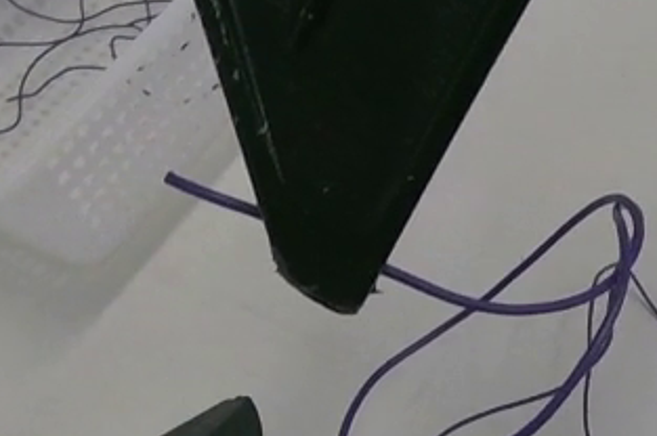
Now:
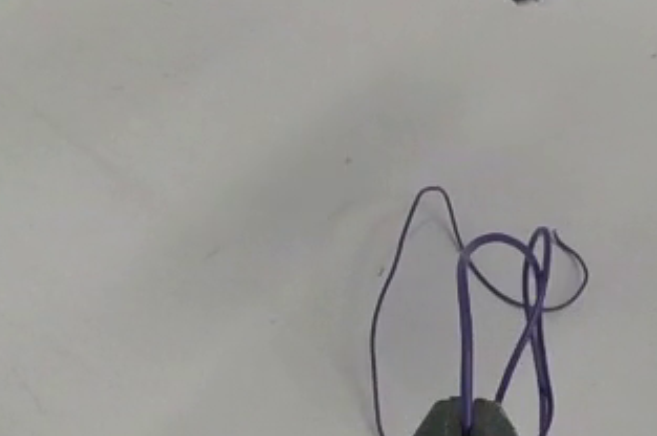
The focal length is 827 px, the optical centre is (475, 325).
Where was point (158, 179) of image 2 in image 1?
[355, 334]
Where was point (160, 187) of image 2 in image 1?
[359, 341]
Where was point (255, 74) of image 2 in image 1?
hidden
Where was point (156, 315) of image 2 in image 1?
out of view
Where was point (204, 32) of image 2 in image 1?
hidden
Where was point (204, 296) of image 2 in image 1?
[422, 435]
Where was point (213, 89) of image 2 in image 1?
hidden
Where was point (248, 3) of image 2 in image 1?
hidden
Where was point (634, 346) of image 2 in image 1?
out of view
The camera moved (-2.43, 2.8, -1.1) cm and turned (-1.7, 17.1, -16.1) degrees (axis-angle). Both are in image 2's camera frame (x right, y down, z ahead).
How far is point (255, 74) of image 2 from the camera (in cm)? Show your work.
In image 1: hidden, so can't triangulate
Estimated depth: about 43.3 cm
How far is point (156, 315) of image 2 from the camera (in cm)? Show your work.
In image 1: out of view, so can't triangulate
Estimated depth: about 35.5 cm
